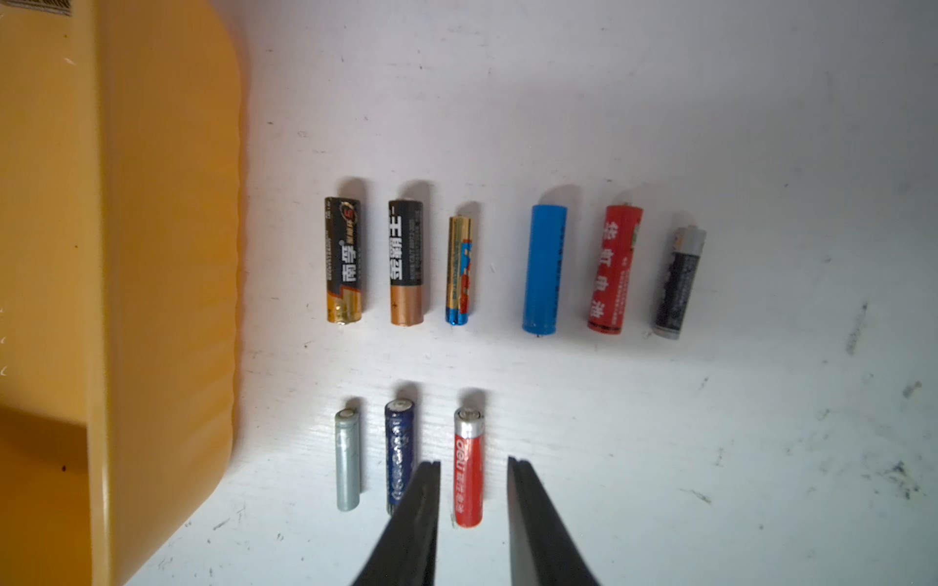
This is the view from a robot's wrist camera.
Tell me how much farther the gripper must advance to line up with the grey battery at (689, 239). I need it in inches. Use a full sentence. The approach-axis offset between the TCP and the grey battery at (689, 239) is 2.4 in.
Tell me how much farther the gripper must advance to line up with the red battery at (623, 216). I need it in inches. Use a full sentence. The approach-axis offset between the TCP and the red battery at (623, 216) is 2.4 in.
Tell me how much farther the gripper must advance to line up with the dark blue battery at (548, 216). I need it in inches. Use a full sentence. The approach-axis offset between the TCP and the dark blue battery at (548, 216) is 2.4 in.
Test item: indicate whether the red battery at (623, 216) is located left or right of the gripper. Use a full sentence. From the hand's current position, the red battery at (623, 216) is to the right.
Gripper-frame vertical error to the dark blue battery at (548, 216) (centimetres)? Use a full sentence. The up/down move of the end effector in its own frame that lines it up with the dark blue battery at (548, 216) is 5.6 cm up.
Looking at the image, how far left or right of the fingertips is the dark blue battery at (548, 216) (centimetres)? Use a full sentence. The side offset from the fingertips to the dark blue battery at (548, 216) works out to 3.0 cm right.
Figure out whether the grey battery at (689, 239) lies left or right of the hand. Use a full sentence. Aligning the TCP with the grey battery at (689, 239) requires a shift to the right.
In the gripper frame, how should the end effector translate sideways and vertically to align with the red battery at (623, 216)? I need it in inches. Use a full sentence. To line the gripper up with the red battery at (623, 216) in its own frame, it should move 2.3 in right and 2.2 in up.
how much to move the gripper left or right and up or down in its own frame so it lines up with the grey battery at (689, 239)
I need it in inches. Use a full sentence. The in-plane displacement from the gripper axis to the grey battery at (689, 239) amounts to 3.3 in right and 1.9 in up.
